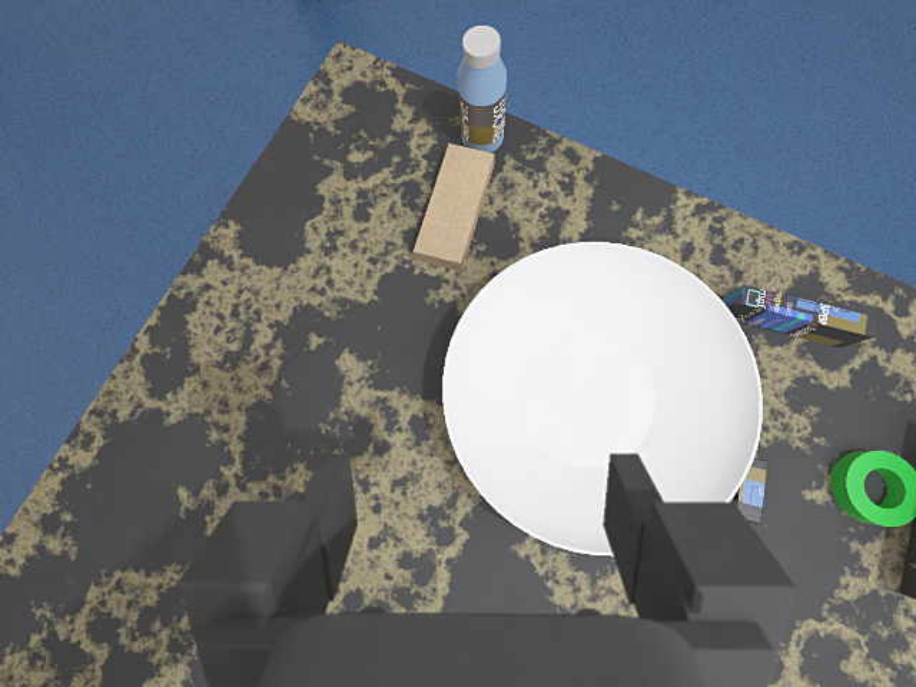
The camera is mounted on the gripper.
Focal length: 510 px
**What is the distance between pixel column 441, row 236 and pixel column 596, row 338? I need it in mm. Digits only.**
172

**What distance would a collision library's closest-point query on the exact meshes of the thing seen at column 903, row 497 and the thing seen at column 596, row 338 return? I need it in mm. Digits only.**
102

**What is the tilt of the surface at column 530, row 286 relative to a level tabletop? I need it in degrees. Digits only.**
45

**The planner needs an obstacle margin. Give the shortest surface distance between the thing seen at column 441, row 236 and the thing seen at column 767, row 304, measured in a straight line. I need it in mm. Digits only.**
241

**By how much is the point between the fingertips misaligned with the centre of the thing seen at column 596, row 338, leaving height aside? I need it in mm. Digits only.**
111

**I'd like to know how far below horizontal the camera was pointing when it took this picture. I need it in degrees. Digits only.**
77

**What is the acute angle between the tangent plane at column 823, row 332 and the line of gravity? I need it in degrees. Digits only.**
1

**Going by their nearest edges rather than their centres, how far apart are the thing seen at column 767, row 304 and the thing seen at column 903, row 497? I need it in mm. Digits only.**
91

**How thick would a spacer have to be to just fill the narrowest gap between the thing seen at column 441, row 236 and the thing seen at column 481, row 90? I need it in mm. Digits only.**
9

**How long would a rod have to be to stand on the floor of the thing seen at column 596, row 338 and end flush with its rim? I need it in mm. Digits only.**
58

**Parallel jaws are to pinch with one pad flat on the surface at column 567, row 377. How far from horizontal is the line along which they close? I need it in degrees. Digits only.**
90

